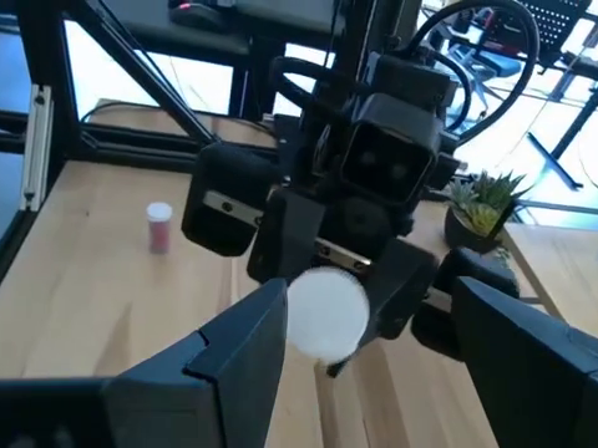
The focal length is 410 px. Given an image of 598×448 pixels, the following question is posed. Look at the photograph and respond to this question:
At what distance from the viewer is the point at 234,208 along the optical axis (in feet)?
0.792

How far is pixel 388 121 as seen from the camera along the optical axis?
211 mm

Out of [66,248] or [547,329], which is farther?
[66,248]

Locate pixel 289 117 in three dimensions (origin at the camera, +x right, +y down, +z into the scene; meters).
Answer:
(-0.015, -0.200, 0.763)

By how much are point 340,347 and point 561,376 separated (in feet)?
0.402

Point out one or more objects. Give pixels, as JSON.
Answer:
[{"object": "cap", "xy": [329, 309]}]

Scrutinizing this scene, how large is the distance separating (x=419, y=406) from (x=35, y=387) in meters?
0.453

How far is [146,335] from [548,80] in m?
4.215

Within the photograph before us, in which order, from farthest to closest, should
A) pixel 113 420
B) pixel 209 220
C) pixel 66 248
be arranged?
pixel 66 248, pixel 209 220, pixel 113 420

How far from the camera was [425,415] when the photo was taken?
0.417 meters

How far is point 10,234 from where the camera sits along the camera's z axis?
1.586ft

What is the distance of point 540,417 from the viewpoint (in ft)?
0.212

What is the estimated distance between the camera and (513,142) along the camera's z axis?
10.451 ft

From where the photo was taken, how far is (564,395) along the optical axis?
58 mm

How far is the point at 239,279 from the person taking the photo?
0.503 metres

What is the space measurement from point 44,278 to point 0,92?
2.154 metres

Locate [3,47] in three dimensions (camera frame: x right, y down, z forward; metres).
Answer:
(-1.660, -0.995, 2.433)

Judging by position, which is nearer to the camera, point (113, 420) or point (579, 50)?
point (113, 420)
